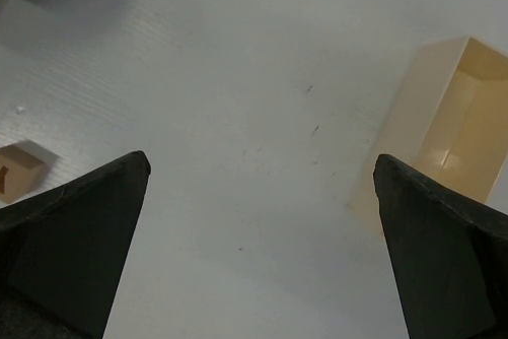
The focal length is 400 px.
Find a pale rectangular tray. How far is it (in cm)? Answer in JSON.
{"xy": [461, 125], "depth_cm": 36.9}
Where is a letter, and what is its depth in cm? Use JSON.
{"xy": [4, 173], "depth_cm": 28.6}
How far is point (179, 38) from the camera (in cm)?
32.9
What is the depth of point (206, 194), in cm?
34.0
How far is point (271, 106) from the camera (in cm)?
34.5
